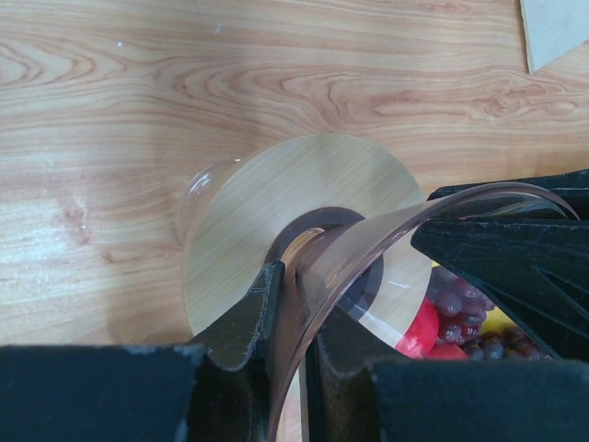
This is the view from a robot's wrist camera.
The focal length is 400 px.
### Tell me if the point at (460, 133) is farther away than the point at (298, 180).
yes

### How far does the camera sit from the point at (106, 122)? Roughly is fine.
about 10 inches

### I need the actual distance from the point at (298, 180) to the point at (418, 134), not the on-screen one. Roughly is fine.
about 9 inches

### Of the two, the point at (566, 82) and the point at (279, 311), which one is farther back?
the point at (566, 82)

### What's the range from the camera to the point at (418, 134)? Roughly is fine.
about 14 inches

### What is the distance between the camera and the point at (458, 93)? Roughly is fine.
about 14 inches

